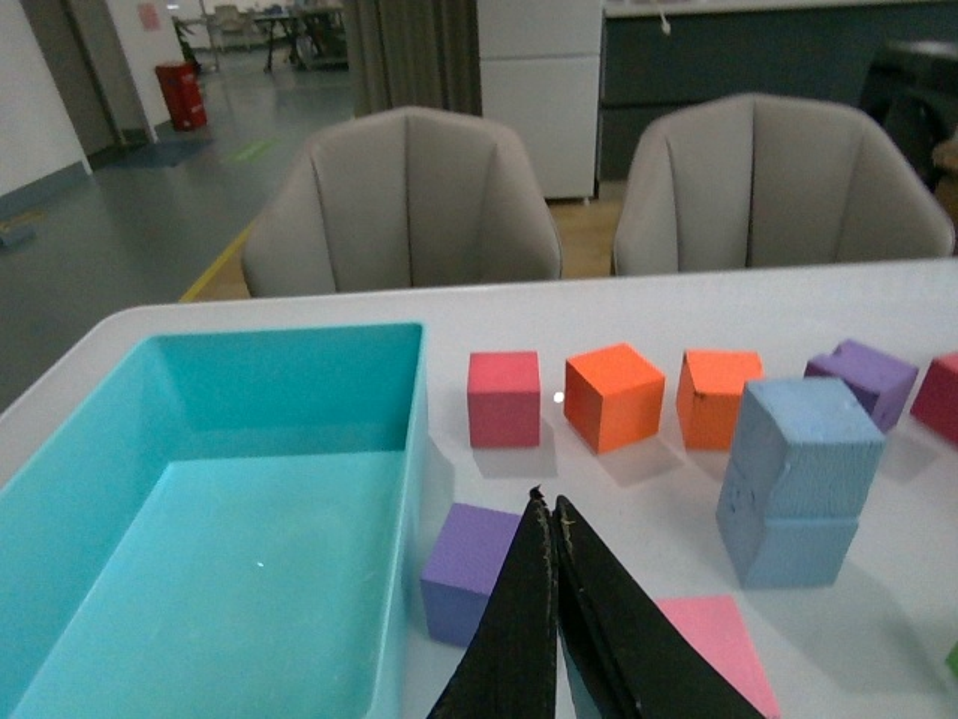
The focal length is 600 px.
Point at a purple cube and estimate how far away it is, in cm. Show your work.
Location: (472, 569)
Endpoints: (435, 638), (486, 508)
Span in pixels = √((486 − 435)² + (638 − 508)²) = 140 px
Real span ≈ 8.2 cm
Distance from the camera = focal length × real span ÷ span in pixels = 600 × 8.2 ÷ 140 = 35.1 cm
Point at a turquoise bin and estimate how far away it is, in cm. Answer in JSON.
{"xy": [226, 511], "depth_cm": 46.4}
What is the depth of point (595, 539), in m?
0.09
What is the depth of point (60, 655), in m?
0.37
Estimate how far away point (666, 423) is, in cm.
52.3
